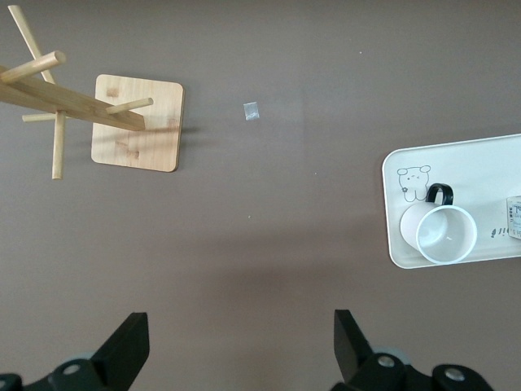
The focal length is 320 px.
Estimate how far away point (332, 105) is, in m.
0.56
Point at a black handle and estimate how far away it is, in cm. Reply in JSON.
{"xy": [435, 187], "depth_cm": 54.9}
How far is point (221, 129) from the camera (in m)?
0.57
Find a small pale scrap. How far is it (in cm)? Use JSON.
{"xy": [250, 107], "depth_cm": 56.2}
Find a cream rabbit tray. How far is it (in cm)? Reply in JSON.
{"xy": [480, 169], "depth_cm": 55.6}
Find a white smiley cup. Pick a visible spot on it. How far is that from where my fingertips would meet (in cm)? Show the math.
Where the fingertips would meet: at (243, 318), depth ≈ 16.4 cm
White smiley cup: at (442, 231), depth ≈ 57.2 cm
Ahead = object depth - fingertip depth = 57.2 - 16.4 = 40.8 cm
Right of the fingertips ≈ 33.8 cm
Down from the fingertips ≈ -0.3 cm
Straight-line distance = sqrt(ahead^2 + right^2 + down^2) = sqrt(40.8^2 + 33.8^2 + (-0.3)^2) = 53.0 cm
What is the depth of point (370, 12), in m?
0.54
